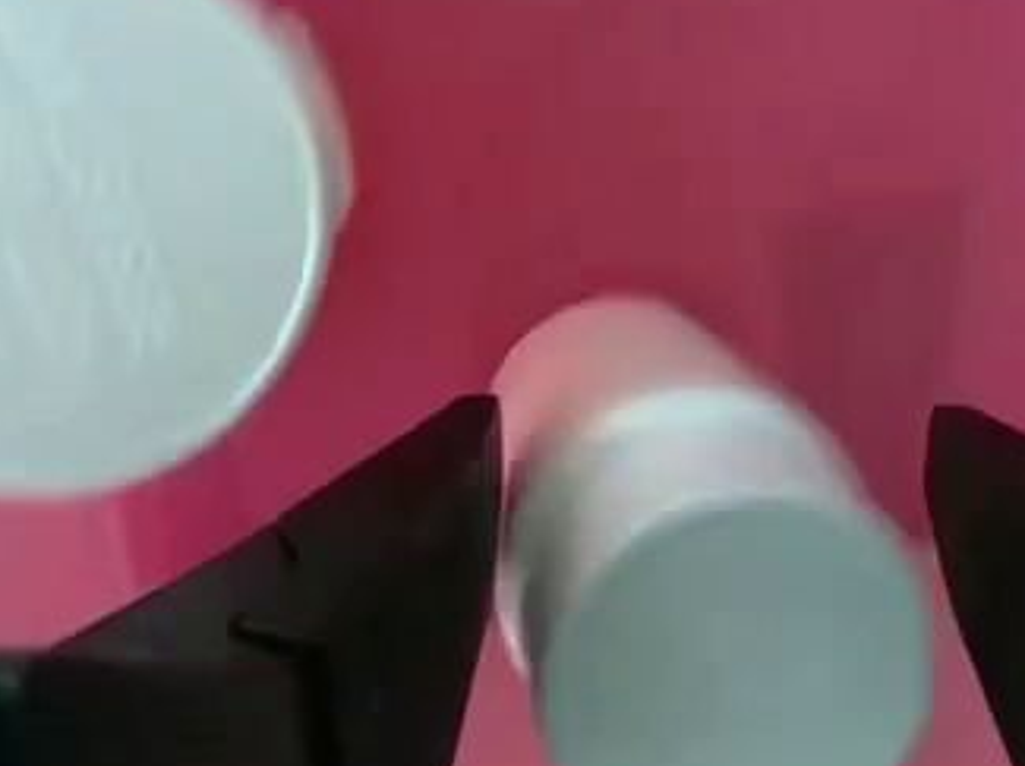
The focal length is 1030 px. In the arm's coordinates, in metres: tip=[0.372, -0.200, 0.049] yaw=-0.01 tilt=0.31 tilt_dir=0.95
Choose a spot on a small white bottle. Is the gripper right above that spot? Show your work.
Small white bottle: at (708, 603)
Where the gripper would land: (732, 458)
Error right in the picture ≈ -0.008 m
Error up in the picture ≈ -0.007 m
Picture right, in the arm's axes = (cos(yaw), sin(yaw)) = (cos(-0.01), sin(-0.01)) = (1.000, -0.010)
Picture up, in the arm's axes = (-sin(yaw), cos(yaw)) = (0.010, 1.000)
Move = error right × picture right + error up × picture up = -0.008 × (1.000, -0.010) + (-0.007) × (0.010, 1.000) = (-0.008, -0.007) m
New position = tip + move = (0.372, -0.200) + (-0.008, -0.007) = (0.364, -0.207) m
Distance to move = √((-0.008)² + (-0.007)²) = 0.011 m
Lined up (within 0.02 m)? 0.011 < 0.02, so yes
